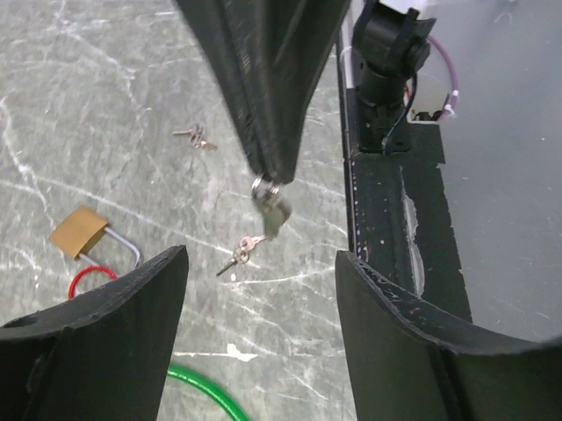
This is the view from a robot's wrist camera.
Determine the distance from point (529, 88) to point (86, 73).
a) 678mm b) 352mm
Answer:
a)
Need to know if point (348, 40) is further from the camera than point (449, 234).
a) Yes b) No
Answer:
a)
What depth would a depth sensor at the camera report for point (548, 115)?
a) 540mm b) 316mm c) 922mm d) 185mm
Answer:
a)
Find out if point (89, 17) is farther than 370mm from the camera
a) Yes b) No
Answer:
a)
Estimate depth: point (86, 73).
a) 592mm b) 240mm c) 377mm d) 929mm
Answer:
a)
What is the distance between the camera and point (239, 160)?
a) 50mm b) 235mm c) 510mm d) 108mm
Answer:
c)
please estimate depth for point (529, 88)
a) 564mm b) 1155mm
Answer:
a)
